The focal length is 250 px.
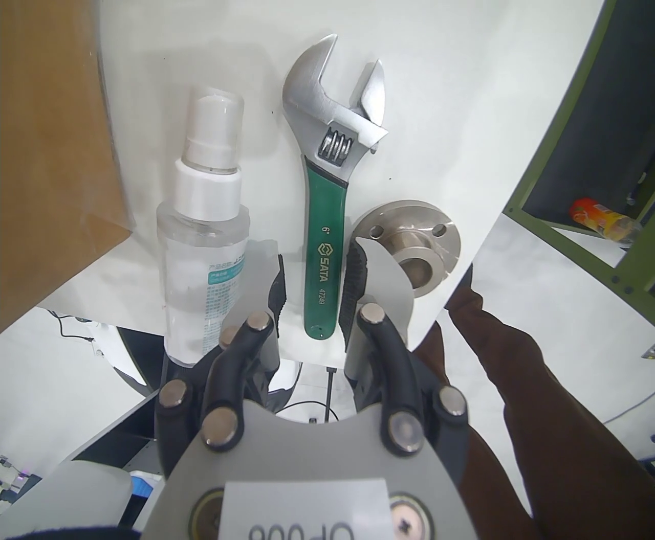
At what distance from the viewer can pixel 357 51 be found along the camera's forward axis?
0.288ft

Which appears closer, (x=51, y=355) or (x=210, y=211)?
(x=210, y=211)

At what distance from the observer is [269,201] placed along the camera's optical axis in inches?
4.86

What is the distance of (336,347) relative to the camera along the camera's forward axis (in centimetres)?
18.0

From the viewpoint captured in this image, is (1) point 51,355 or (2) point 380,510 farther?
(1) point 51,355

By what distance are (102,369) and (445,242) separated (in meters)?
1.87

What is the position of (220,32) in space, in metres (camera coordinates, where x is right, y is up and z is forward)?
(-0.037, 0.087, 0.087)

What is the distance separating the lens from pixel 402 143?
0.10m

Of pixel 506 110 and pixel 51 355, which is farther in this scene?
pixel 51 355

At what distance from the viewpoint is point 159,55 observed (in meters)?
0.09

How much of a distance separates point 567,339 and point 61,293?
1.59 metres

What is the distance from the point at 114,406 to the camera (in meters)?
1.47

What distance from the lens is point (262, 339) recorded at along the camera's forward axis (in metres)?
0.08

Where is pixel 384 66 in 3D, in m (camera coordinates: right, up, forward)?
(0.025, 0.074, 0.089)

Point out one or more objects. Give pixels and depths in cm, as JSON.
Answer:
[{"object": "green-handled wrench", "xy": [327, 204], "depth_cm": 11.4}, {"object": "spray bottle", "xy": [202, 230], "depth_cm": 9.8}, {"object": "worktop", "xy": [435, 76], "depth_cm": 8.9}, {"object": "metal flange", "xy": [408, 241], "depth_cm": 11.5}]

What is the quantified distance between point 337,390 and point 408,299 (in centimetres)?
132.7

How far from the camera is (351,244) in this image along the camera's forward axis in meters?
0.12

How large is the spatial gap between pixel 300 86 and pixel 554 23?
0.10 m
